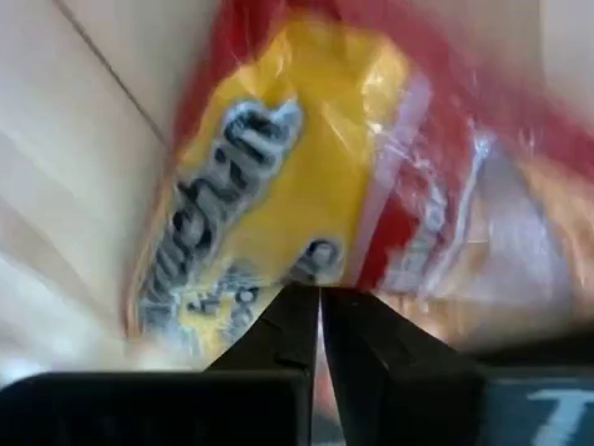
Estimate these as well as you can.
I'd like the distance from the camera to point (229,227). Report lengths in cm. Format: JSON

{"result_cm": 10.4}

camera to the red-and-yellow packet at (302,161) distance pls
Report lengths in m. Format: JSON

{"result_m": 0.089}

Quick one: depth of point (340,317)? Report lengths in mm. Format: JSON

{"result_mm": 80}

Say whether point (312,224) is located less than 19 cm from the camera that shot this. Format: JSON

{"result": true}

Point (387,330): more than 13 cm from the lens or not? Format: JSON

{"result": false}

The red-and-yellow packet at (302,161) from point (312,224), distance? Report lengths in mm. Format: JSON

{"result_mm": 17}

